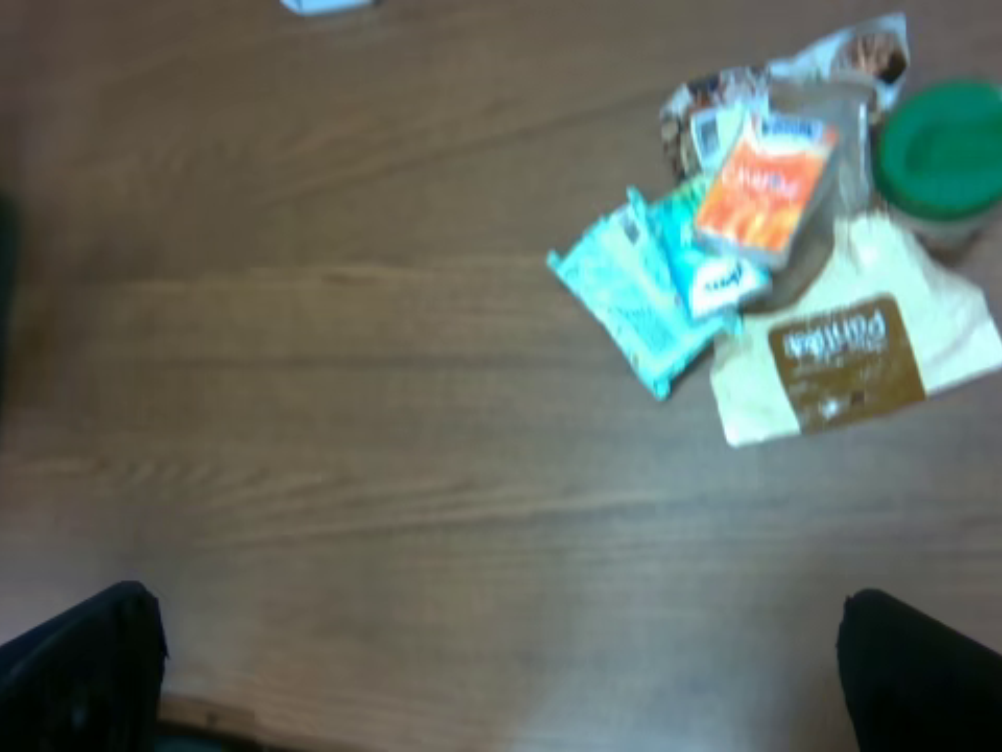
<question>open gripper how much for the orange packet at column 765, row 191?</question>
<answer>0.049 m.</answer>
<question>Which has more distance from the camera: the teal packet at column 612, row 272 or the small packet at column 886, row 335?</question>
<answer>The teal packet.</answer>
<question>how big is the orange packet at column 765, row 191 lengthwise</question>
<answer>0.079 m.</answer>
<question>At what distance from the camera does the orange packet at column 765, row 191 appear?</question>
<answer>0.347 m.</answer>
